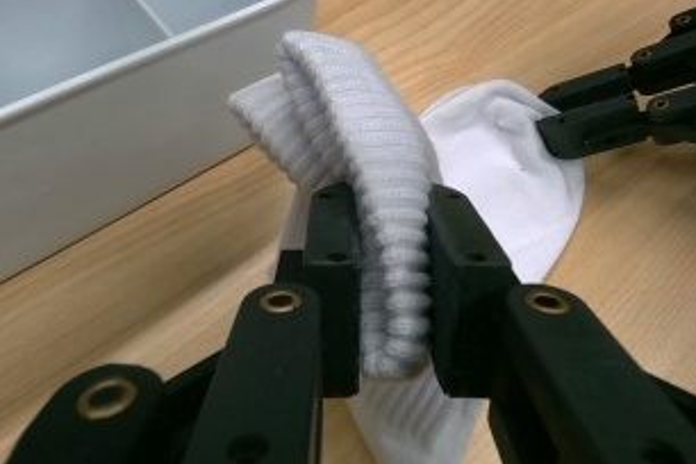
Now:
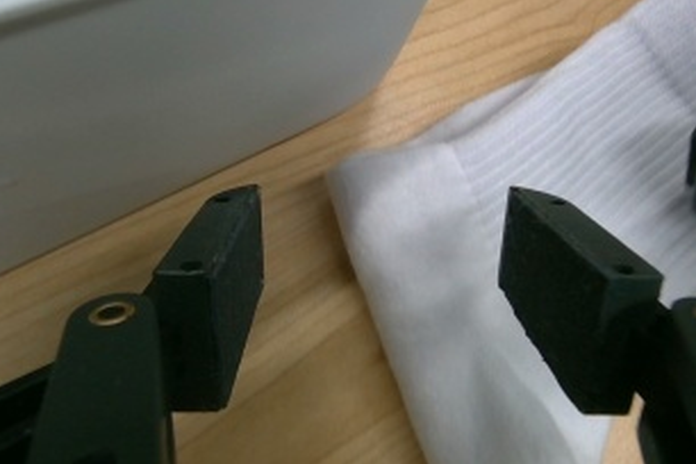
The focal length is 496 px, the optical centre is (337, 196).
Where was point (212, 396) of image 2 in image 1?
on the gripper
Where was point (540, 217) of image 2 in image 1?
on the gripper
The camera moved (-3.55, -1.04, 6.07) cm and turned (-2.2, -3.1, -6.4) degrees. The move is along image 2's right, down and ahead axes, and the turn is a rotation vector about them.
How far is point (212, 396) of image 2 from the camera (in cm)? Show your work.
Match in image 1: it moves with the camera, so can't triangulate
Estimated depth ≈ 7.9 cm
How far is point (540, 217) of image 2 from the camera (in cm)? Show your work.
Match in image 1: it moves with the camera, so can't triangulate
Estimated depth ≈ 9.2 cm
